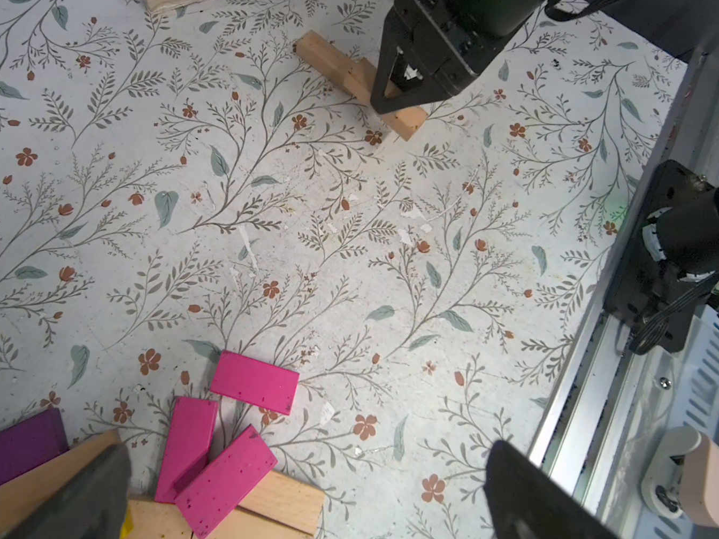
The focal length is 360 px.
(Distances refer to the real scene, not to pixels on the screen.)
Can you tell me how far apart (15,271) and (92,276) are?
0.056 metres

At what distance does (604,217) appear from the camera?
0.404 meters

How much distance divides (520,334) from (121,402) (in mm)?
323

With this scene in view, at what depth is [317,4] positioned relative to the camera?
0.397m

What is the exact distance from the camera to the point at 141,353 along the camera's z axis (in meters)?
0.249

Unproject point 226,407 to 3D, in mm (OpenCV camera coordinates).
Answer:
(-98, 94, 255)

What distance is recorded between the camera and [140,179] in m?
0.285

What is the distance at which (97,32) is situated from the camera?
0.314 m

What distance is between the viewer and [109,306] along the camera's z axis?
25.1cm

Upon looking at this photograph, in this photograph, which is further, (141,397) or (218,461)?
(141,397)

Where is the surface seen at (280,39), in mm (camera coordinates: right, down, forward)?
(-86, -231, 369)

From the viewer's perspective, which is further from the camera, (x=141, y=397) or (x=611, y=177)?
(x=611, y=177)

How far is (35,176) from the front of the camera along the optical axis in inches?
10.28

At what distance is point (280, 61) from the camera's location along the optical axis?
36.0cm

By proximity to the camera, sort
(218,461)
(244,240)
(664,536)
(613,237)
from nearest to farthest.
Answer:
1. (218,461)
2. (244,240)
3. (664,536)
4. (613,237)

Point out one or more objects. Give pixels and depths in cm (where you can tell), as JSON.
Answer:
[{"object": "purple block", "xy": [9, 453], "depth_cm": 20.0}, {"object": "tan bar", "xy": [52, 477], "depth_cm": 20.4}, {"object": "yellow block", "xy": [124, 525]}]

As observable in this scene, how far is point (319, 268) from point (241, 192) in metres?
0.094
